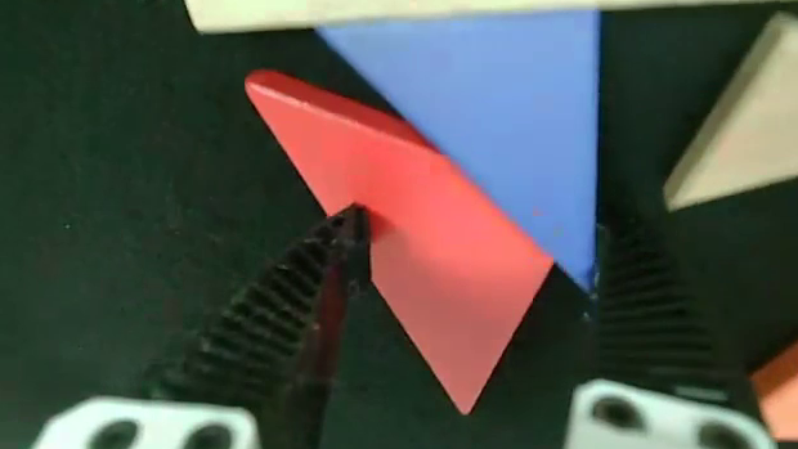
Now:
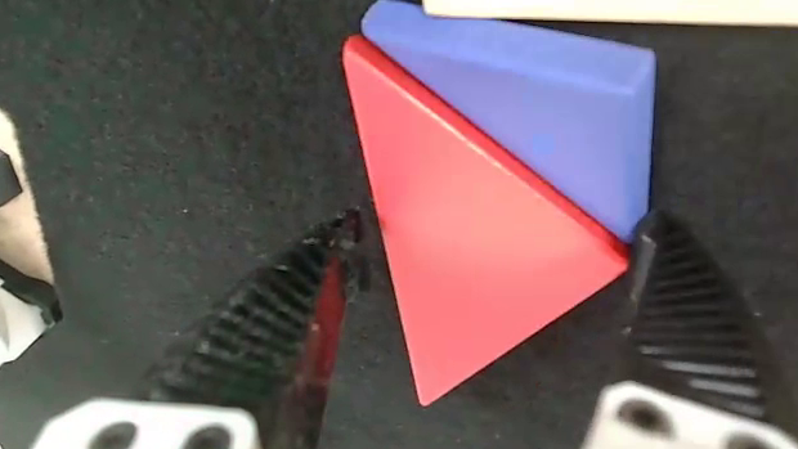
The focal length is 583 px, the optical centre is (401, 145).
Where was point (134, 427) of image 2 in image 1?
on the gripper
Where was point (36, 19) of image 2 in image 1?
out of view
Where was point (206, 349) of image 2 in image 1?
on the gripper
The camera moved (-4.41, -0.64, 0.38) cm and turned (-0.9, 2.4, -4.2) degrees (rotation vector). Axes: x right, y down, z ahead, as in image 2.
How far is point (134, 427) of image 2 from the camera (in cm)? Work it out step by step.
In image 1: it moves with the camera, so can't triangulate
Depth by eye ≈ 7.4 cm
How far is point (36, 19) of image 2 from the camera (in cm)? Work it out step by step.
In image 1: out of view, so can't triangulate
Depth by eye ≈ 12.7 cm
